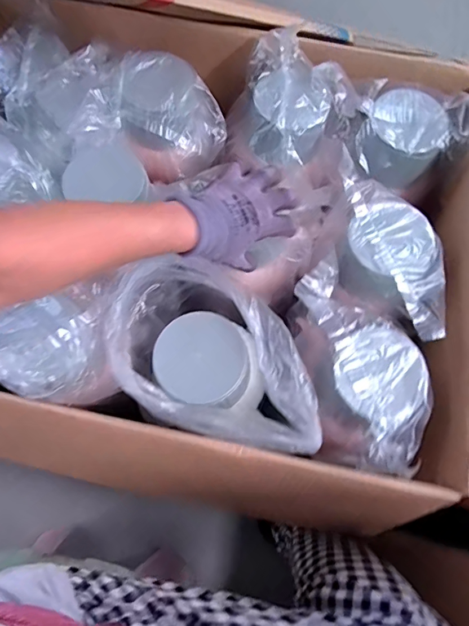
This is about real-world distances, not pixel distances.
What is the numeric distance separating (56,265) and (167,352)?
6.74 inches

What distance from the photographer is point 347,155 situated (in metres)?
0.53

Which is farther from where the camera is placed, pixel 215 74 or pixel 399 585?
pixel 215 74

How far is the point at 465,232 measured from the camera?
1.745 feet

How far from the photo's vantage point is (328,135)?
0.56m

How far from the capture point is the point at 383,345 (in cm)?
45.3

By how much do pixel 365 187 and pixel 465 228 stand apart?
0.461ft

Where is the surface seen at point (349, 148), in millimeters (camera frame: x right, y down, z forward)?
(146, -210, 548)

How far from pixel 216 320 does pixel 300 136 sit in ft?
0.85

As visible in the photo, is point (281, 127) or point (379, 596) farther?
point (281, 127)

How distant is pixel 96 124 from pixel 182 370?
1.060ft

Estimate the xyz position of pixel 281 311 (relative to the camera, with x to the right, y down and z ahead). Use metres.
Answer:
(0.067, -0.003, 0.613)

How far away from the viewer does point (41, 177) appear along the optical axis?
0.53 metres

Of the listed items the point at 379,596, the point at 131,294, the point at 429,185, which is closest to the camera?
the point at 379,596

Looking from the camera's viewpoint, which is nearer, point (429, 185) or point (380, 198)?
point (380, 198)

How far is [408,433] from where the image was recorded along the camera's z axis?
430mm

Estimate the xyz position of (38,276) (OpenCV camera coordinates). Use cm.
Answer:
(-14.7, -2.8, 32.2)

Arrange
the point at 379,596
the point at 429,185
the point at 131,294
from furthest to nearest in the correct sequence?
the point at 429,185, the point at 131,294, the point at 379,596

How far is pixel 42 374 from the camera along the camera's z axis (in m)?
0.42

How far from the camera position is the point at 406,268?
0.47m

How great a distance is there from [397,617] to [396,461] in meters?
0.13

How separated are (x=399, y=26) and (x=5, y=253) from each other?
1412 millimetres

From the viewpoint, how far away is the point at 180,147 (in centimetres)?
57.7
